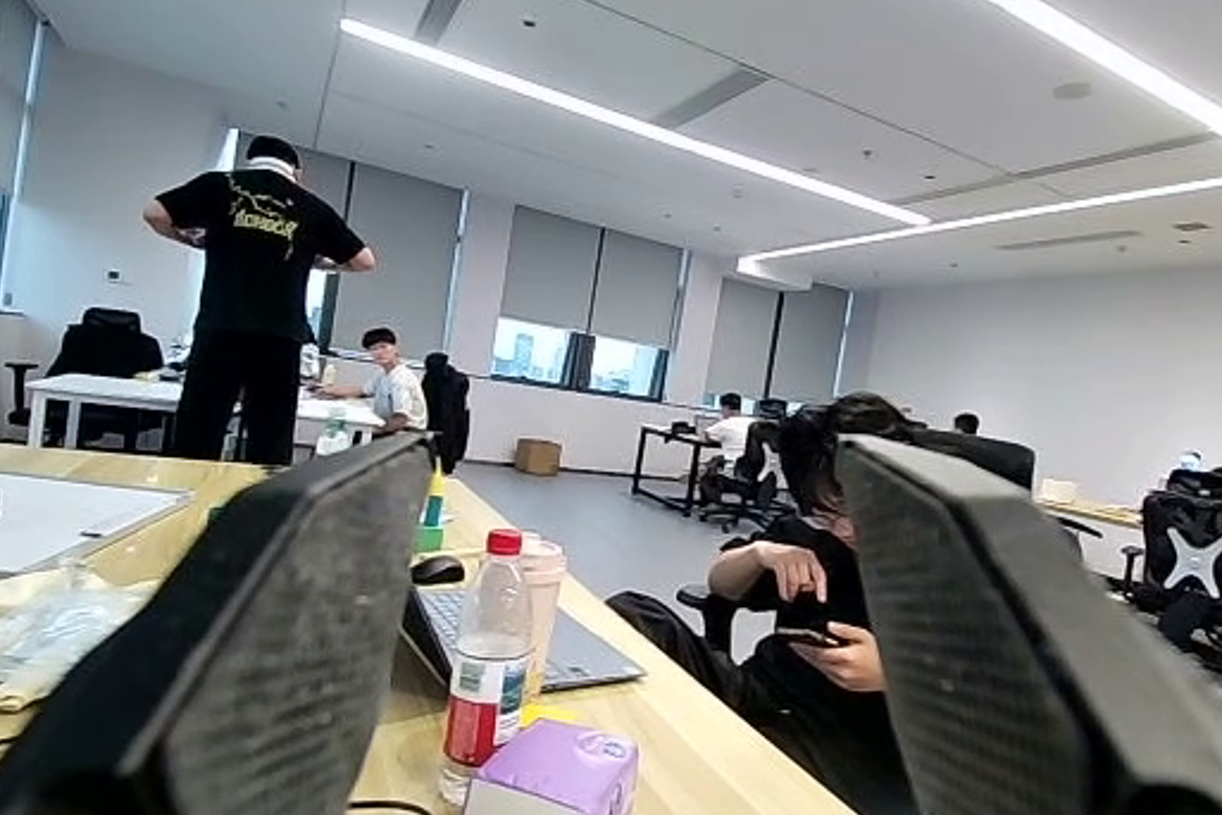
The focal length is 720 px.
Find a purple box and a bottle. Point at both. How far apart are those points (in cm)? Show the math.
Purple box: at (551, 804), depth ≈ 46.2 cm
Bottle: at (487, 692), depth ≈ 53.8 cm
Difference in the image plane ≈ 6.7 cm
Depth difference = 53.8 − 46.2 = 7.6 cm
Straight-line distance = √(difference in the image plane² + depth difference²) = √(6.7² + 7.6²) = 10.1 cm
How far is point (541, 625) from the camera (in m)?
0.618
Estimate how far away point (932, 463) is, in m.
0.084
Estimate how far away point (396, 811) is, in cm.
49.7
